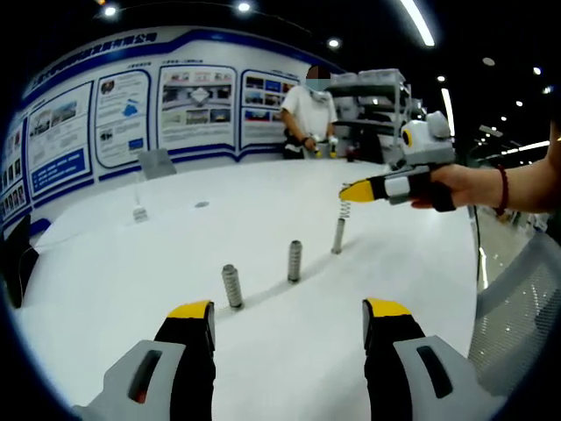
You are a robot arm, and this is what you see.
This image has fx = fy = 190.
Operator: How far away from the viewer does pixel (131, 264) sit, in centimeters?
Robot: From where the picture was taken, pixel (131, 264) is about 22.0 centimeters away.
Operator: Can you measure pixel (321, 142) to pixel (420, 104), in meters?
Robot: A straight line from pixel (321, 142) to pixel (420, 104) would be 2.675 meters long.
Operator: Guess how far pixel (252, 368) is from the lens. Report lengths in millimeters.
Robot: Pixel (252, 368) sits 118 millimeters from the camera.
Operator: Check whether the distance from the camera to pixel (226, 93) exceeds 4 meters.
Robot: no
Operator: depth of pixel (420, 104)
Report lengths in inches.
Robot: From the viewpoint of this photo, pixel (420, 104) is 90.0 inches away.
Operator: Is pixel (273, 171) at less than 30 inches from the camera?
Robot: no
